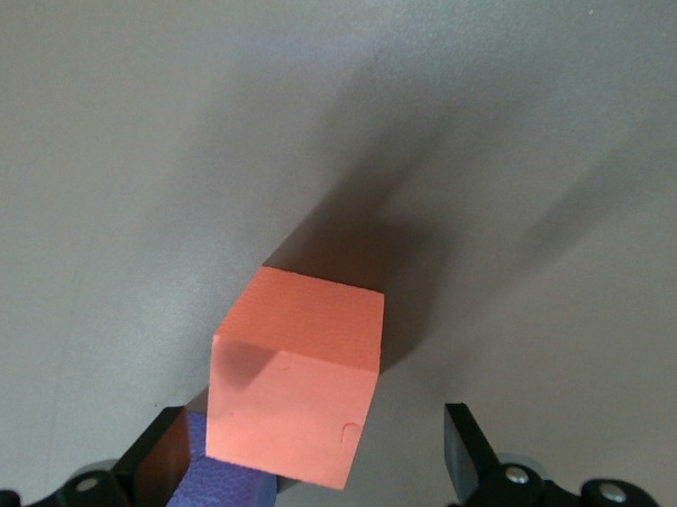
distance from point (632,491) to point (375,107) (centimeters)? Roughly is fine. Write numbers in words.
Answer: Fourteen centimetres
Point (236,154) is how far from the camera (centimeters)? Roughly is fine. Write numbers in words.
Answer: Nineteen centimetres
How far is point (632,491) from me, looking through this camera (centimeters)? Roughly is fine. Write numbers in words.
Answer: Nine centimetres
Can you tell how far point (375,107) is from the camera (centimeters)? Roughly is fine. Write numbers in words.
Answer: Seventeen centimetres
